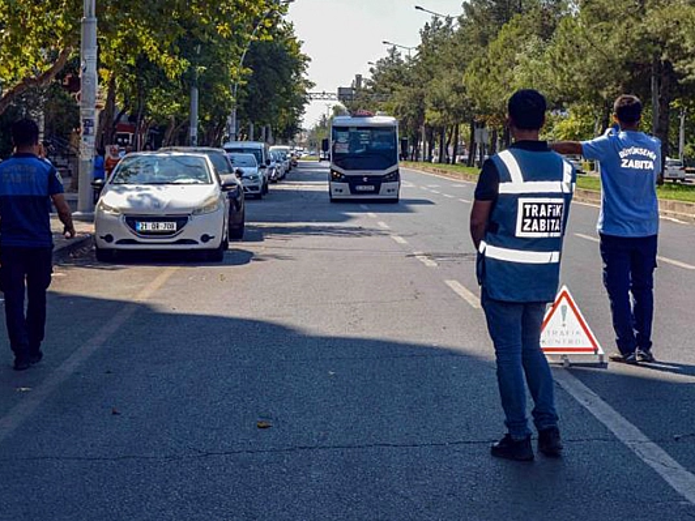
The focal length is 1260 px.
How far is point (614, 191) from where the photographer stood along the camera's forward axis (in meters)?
9.24

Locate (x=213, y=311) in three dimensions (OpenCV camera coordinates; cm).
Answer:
(-130, 49, 1224)

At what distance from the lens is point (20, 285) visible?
9248mm

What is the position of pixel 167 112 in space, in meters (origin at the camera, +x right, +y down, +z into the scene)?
(-6.48, -5.32, 45.49)

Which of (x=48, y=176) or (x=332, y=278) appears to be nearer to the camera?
(x=48, y=176)

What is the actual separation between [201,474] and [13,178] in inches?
155

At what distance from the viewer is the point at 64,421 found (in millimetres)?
7326

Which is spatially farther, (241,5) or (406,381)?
(241,5)

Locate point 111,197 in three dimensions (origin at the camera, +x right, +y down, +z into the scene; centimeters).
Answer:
(-327, -87, 1748)

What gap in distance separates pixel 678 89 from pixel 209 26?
2660 cm

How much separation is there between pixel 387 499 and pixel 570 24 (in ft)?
164

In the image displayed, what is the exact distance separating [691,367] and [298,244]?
40.0ft

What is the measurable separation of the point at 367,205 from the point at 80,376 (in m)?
27.9

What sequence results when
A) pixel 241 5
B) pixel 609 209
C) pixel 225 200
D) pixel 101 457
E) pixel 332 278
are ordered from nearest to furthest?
pixel 101 457
pixel 609 209
pixel 332 278
pixel 225 200
pixel 241 5

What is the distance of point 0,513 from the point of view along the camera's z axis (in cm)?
543

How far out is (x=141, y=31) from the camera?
27.3 metres

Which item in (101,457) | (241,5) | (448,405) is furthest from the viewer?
(241,5)

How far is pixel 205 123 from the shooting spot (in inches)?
2465

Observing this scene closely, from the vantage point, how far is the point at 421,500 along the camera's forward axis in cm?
566

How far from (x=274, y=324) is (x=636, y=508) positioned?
6.10 m

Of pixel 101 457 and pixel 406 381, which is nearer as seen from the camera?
pixel 101 457

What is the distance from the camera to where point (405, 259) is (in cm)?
1813

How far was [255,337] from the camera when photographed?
10.6 metres
